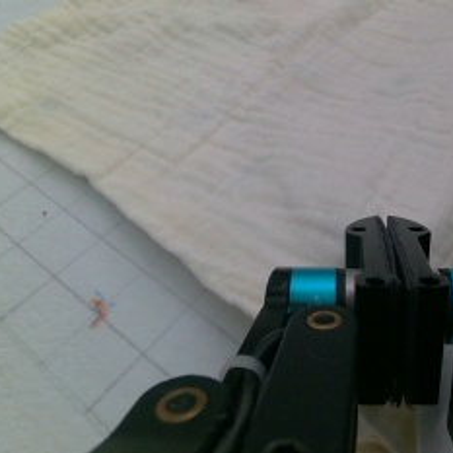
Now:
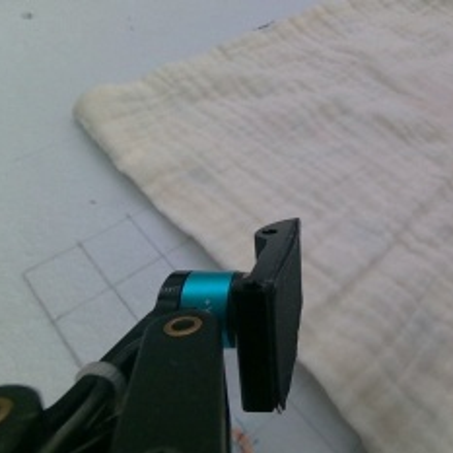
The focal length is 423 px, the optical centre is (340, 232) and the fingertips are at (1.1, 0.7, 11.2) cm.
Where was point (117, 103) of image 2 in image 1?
out of view
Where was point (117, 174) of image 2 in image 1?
out of view
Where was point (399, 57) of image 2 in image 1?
out of view
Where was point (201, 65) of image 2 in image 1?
[51, 16]
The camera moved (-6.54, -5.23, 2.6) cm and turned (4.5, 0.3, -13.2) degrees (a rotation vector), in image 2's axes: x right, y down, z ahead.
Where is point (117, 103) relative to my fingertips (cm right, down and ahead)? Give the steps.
Match in image 1: out of view, so can't triangulate
Depth by eye ≈ 20.6 cm
Right of the camera = (x - centre x) × depth / focal length = (117 - 340) × 20.6 / 423 = -10.9 cm
Down from the camera = (y - centre y) × depth / focal length = (103 - 232) × 20.6 / 423 = -6.3 cm
From the fingertips = (right, down, depth) - fingertips = (-10.9, -6.3, 20.6) - (1.1, 0.7, 11.2) = (-12.0, -7.0, 9.4) cm
Between the fingers? no
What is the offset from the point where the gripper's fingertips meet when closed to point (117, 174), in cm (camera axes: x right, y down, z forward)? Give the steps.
Match in image 1: out of view, so can't triangulate
Depth by eye ≈ 17.8 cm
Right of the camera = (x - centre x) × depth / focal length = (117 - 340) × 17.8 / 423 = -9.4 cm
Down from the camera = (y - centre y) × depth / focal length = (174 - 232) × 17.8 / 423 = -2.4 cm
From the fingertips = (right, down, depth) - fingertips = (-9.4, -2.4, 17.8) - (1.1, 0.7, 11.2) = (-10.5, -3.1, 6.6) cm
Between the fingers? no
